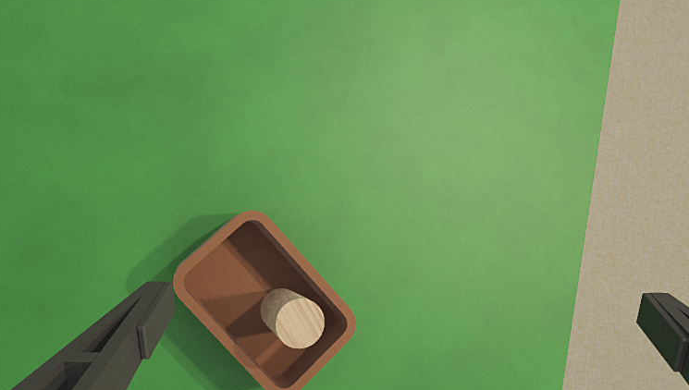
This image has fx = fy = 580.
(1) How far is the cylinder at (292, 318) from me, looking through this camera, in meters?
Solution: Looks like 0.30 m.
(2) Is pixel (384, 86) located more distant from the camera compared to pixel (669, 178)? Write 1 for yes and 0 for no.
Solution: 0
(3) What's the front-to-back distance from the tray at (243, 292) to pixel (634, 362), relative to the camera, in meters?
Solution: 1.01 m behind.
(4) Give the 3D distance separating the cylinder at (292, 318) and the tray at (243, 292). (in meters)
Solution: 0.07 m or so.
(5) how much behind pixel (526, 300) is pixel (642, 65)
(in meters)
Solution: Roughly 1.02 m.
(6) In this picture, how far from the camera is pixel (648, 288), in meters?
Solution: Its depth is about 1.40 m.
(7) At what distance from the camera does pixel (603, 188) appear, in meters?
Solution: It's about 1.38 m away.
